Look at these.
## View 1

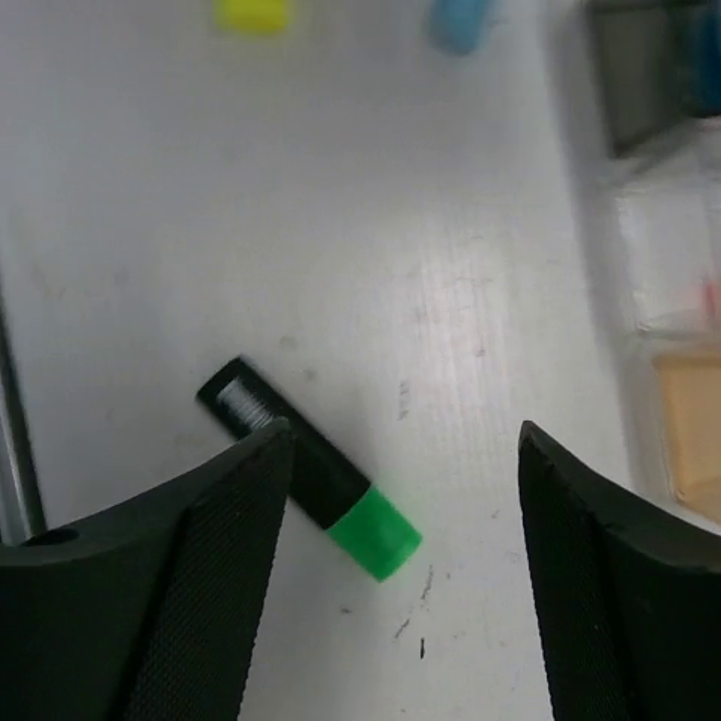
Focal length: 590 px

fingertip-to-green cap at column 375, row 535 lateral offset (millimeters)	14 left
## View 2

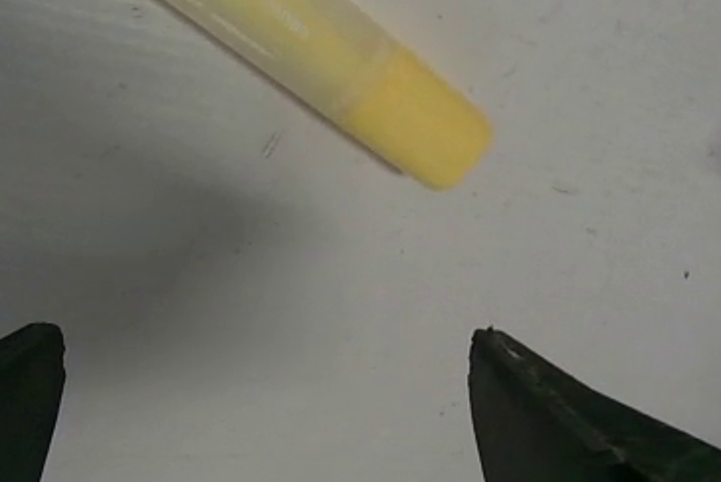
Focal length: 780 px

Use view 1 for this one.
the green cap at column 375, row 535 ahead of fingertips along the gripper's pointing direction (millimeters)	14
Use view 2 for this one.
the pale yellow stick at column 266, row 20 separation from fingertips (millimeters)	66
